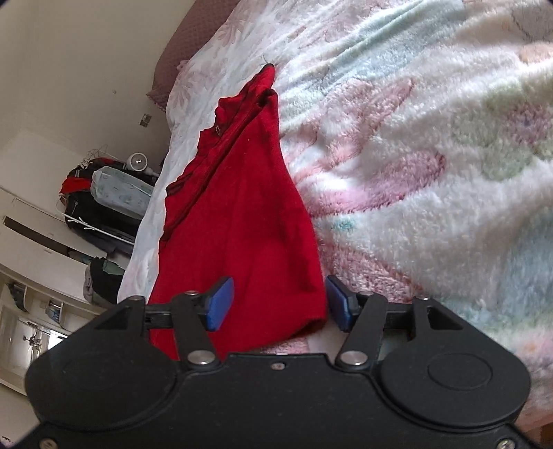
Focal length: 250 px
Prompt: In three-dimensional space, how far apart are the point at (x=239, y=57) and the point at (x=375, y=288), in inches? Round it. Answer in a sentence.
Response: They're about 41 inches apart.

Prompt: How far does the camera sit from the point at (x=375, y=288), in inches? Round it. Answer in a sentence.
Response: The camera is 5 inches from the point at (x=375, y=288).

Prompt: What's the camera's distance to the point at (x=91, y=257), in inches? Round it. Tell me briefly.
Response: 77 inches, roughly.

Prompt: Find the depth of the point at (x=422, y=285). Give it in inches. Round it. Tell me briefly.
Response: About 4 inches.

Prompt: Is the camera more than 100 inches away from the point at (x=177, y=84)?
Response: no

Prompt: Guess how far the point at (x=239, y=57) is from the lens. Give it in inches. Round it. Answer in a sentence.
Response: It's roughly 34 inches from the lens.

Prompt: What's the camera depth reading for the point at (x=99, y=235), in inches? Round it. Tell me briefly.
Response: Depth: 80 inches.

